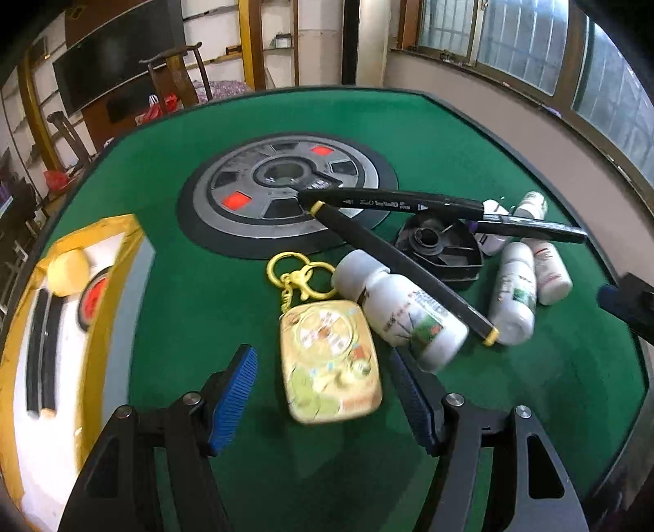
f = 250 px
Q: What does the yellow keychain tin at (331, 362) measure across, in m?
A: 0.047 meters.
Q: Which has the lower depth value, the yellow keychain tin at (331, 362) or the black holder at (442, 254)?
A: The yellow keychain tin.
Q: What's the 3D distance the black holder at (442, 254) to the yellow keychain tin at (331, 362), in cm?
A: 10.6 centimeters.
